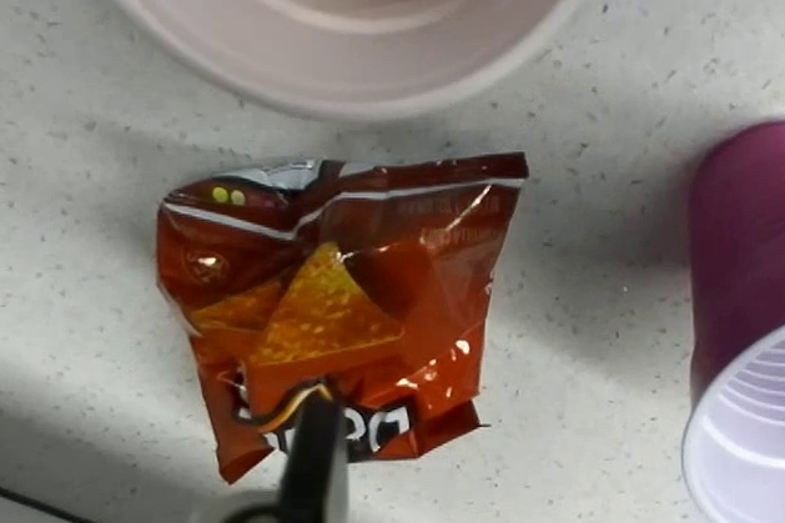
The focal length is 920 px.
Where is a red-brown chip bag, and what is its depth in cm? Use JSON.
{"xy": [326, 256], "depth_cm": 27.3}
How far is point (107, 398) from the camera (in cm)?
39.4
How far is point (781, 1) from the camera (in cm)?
26.7
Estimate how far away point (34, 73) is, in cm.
30.4
